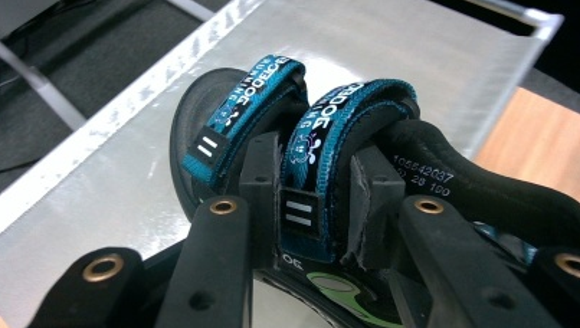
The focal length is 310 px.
Q: Compute the depth of pixel (455, 163) in camera coordinates. Give it in centimeters. Just the number.
A: 9.8
Q: How far off is pixel (395, 23) from whoever took this picture? Give it in centimeters. Just the number.
A: 29.6
Q: Is it pixel (170, 111) or pixel (101, 321) that's closer to the camera?
A: pixel (101, 321)
